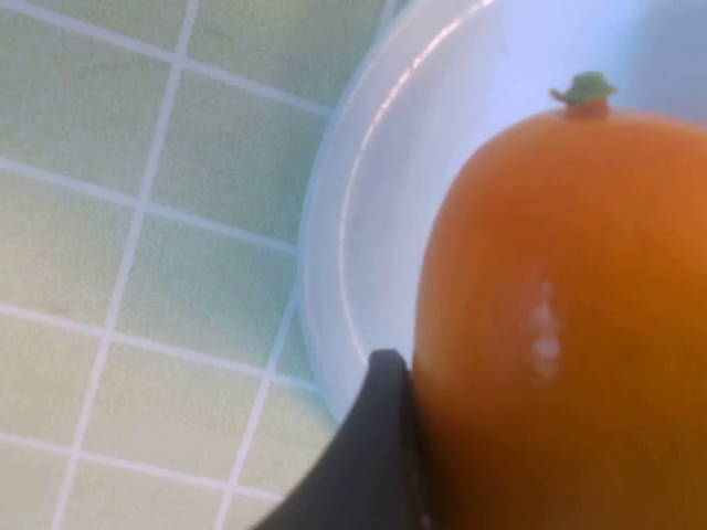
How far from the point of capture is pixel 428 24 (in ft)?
0.569

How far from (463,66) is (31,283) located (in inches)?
5.26

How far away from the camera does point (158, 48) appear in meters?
0.175

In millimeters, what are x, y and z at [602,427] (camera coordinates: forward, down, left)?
(80, 18, -30)

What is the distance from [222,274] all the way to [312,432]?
0.188ft

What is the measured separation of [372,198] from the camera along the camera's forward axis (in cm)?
18.4

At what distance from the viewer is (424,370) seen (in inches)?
3.98

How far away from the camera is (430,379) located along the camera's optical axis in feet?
0.325

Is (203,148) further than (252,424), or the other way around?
(252,424)

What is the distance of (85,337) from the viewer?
19.5 cm

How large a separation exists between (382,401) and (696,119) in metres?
0.152

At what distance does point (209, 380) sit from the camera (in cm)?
20.6

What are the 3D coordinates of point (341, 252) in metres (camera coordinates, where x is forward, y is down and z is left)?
(0.187, -0.008, 0.003)

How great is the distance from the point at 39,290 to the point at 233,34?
90mm

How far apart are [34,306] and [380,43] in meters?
0.121

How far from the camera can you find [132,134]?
0.595ft

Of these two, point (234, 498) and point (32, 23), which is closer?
point (32, 23)

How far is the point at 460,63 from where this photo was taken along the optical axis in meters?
0.178

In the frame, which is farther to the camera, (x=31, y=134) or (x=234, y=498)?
(x=234, y=498)

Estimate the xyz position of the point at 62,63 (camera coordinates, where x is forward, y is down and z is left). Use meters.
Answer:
(0.171, -0.055, 0.073)

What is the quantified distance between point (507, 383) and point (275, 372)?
0.423ft
